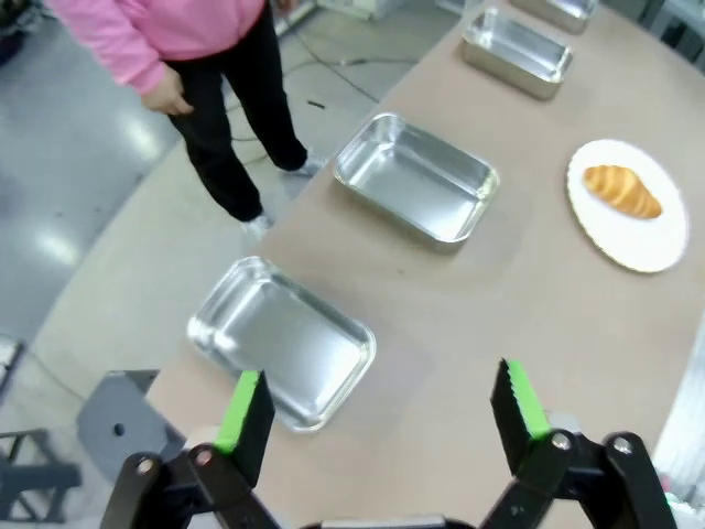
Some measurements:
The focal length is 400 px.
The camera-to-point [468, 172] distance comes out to 19.5 in.
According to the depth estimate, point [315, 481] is 15.9 in from the camera.
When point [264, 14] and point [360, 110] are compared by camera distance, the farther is point [360, 110].
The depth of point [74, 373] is 54.4 in.
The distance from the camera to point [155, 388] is 17.6 in.
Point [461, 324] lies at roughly 18.0 in from the camera.
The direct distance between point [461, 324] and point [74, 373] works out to 65.2 in.
